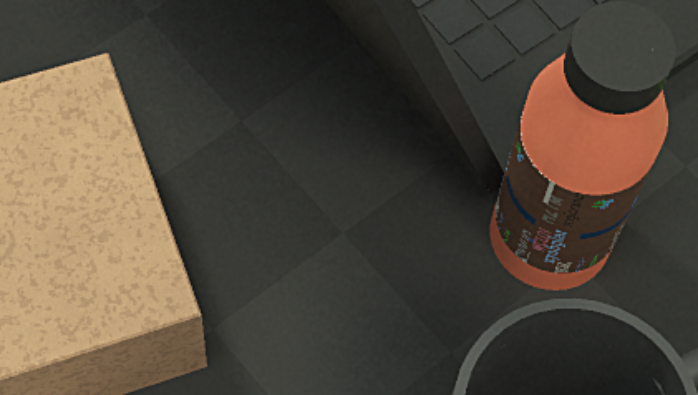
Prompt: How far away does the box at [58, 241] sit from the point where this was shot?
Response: The depth is 48.7 centimetres.

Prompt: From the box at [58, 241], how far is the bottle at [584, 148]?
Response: About 16.7 centimetres, straight-line.

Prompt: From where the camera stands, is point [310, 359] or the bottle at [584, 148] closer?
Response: The bottle at [584, 148], it seems.

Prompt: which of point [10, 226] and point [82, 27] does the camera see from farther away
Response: Point [82, 27] lies farther out.

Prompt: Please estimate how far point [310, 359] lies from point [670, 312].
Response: Roughly 12.8 centimetres in a straight line.

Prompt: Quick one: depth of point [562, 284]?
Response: About 53.5 centimetres from the camera.

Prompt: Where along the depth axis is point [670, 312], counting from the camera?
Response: Somewhere near 53.8 centimetres.

